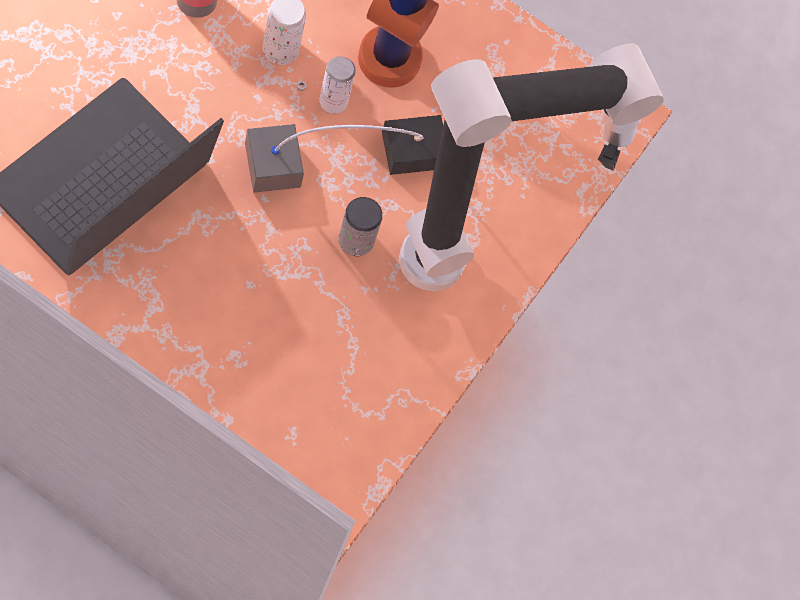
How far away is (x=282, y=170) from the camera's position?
3.791 meters

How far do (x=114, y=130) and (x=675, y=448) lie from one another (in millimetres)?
1425

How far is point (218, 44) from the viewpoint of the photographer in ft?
12.918

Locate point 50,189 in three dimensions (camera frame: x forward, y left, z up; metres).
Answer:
(3.773, 0.621, 0.196)

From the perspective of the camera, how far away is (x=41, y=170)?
3.784 meters

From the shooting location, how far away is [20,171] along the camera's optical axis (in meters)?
3.778

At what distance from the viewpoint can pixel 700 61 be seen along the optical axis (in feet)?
15.912

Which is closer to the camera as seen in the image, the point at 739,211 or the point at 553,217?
the point at 553,217

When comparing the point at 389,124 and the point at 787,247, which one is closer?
the point at 389,124

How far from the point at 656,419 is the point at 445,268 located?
956 millimetres

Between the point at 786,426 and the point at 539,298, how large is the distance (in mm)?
595

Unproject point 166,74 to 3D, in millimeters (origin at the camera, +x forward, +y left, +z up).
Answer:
(3900, 429, 414)

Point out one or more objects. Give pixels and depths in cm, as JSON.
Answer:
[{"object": "can", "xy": [360, 226], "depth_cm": 370.8}]

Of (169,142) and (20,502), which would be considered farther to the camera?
(20,502)

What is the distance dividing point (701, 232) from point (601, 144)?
0.790 metres

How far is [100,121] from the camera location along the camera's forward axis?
150.97 inches

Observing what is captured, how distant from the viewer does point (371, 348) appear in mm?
3759

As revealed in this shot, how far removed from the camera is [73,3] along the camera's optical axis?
3.928m
